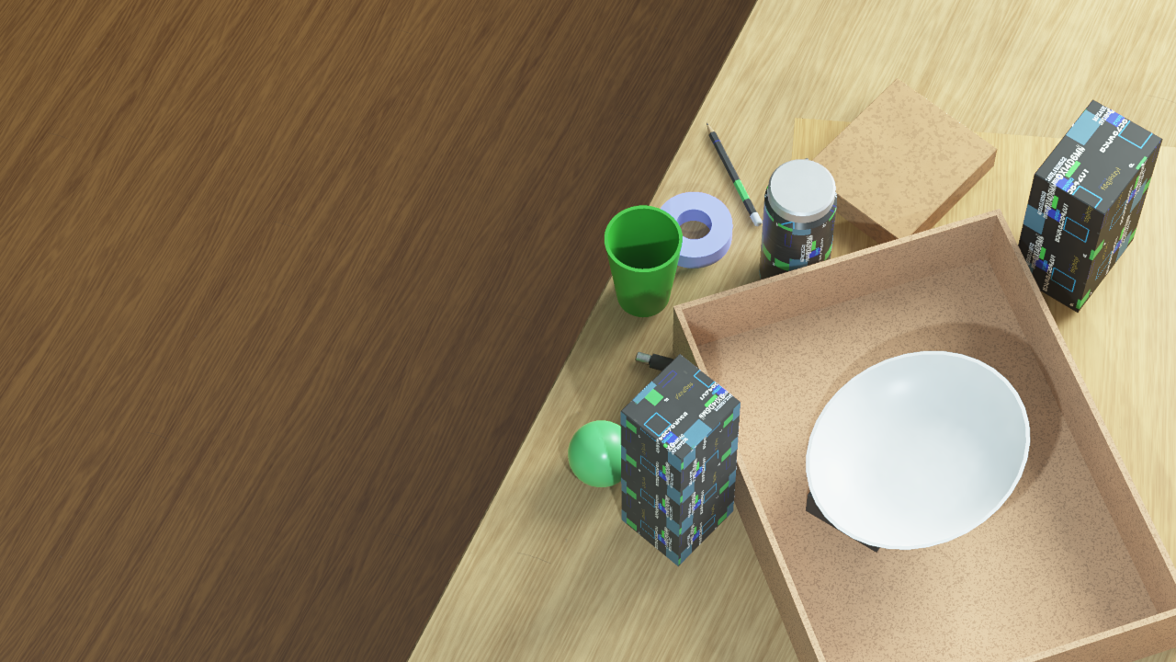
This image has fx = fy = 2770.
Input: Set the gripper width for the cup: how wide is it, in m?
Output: 0.06 m
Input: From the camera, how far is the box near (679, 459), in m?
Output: 2.15 m
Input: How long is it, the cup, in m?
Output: 0.10 m
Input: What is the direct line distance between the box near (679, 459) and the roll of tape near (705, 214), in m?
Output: 0.38 m
